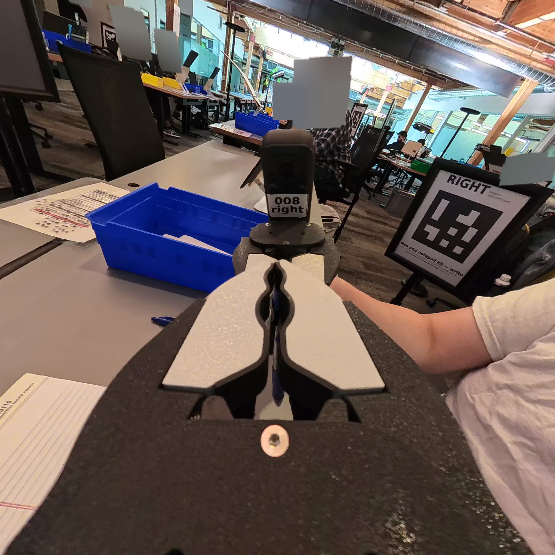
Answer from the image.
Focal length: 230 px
the point at [251, 214] distance from lens (cm) = 54.1
the point at [341, 155]-the point at [309, 350] closer to camera = point at [309, 350]
farther one between the point at [478, 268] and the point at [87, 327] = point at [478, 268]
range to the point at [74, 183] (cm) = 61.9
depth reading for the point at [509, 331] (cm) = 32.3
the point at [251, 214] ↔ the point at [309, 350] distance (cm) = 50.2
